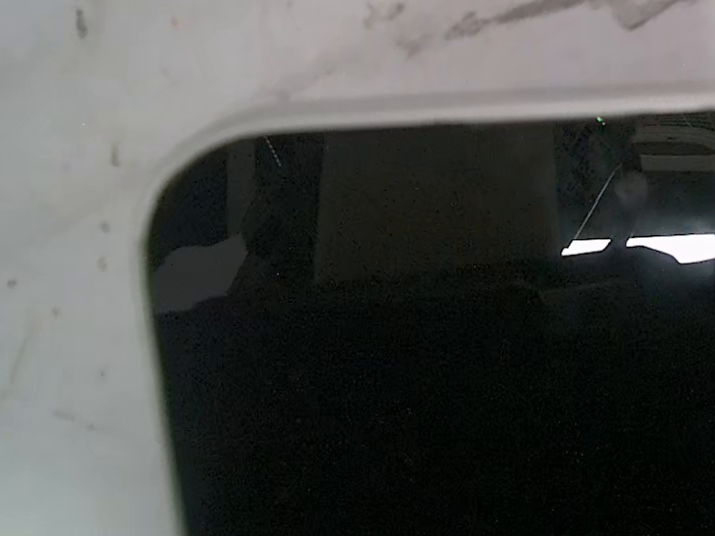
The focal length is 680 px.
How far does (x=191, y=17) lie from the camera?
4.00 inches

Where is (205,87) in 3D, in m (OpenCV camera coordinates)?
(-0.020, -0.024, 0.104)

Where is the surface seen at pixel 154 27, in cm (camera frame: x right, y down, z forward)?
(-2.7, -3.2, 10.4)

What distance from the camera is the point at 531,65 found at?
8.8 centimetres

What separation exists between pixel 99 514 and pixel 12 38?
6.6 centimetres

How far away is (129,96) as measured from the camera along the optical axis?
0.107 m

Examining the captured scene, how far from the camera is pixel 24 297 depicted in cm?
12.0

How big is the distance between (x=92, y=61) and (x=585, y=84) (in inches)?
2.73

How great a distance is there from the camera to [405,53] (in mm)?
93

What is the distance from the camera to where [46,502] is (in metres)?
0.127

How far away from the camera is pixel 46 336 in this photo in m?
0.120

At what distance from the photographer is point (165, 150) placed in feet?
0.353

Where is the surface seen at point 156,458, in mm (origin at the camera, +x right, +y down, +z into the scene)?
(-27, 24, 120)

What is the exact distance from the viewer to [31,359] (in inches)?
4.79

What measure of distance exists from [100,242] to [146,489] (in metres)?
0.035
